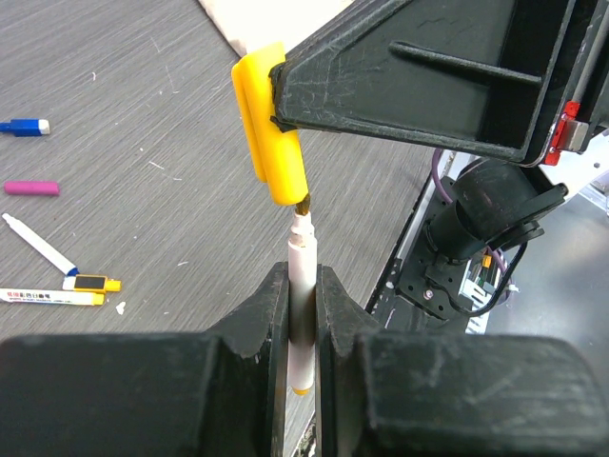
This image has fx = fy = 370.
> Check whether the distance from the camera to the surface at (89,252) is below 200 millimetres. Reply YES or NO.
NO
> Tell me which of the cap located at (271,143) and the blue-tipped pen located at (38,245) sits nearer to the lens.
cap
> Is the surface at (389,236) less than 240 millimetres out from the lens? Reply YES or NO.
NO
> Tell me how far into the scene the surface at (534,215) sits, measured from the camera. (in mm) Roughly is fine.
324
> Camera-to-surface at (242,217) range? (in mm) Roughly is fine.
394
